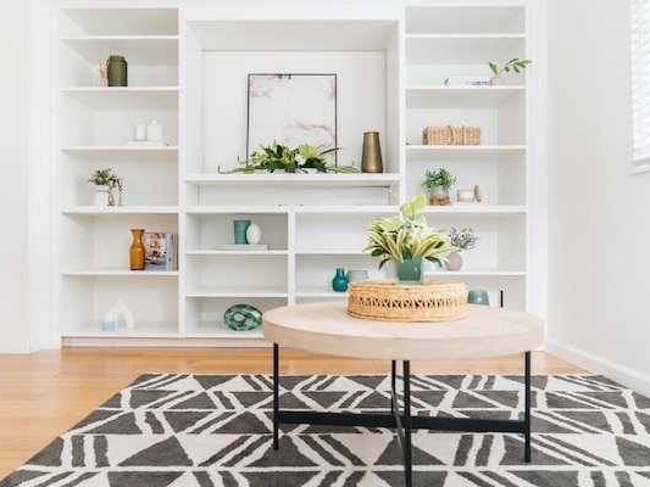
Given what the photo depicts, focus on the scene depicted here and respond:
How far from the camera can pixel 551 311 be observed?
3142 millimetres

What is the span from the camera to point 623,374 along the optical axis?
2375mm

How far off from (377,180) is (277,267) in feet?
3.21

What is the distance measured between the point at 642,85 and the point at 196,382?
246 cm

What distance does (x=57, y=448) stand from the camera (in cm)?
156

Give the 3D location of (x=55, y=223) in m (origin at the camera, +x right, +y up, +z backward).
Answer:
(-1.73, 0.13, -3.09)

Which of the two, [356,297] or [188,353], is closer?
[356,297]

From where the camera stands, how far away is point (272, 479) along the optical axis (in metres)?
1.38

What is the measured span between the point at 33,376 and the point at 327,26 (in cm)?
269

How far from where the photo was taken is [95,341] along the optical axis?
3.21 meters

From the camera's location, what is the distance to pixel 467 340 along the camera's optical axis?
116cm

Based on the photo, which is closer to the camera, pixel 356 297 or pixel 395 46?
pixel 356 297

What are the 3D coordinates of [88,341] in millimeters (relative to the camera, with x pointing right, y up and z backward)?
(-1568, -650, -3198)

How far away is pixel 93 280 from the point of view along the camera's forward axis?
11.6 ft

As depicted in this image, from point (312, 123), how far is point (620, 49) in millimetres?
1871

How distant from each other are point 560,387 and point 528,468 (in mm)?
985

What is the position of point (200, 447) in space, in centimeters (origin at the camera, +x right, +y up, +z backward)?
(-40, -66, -159)

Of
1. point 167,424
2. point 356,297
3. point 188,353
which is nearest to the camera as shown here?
point 356,297

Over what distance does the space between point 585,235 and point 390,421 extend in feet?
5.91

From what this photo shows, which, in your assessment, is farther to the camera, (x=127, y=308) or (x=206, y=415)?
(x=127, y=308)

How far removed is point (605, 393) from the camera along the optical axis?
2225 millimetres

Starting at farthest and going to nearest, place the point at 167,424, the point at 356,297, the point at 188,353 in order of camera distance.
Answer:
the point at 188,353 > the point at 167,424 > the point at 356,297

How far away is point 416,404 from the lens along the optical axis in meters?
2.05
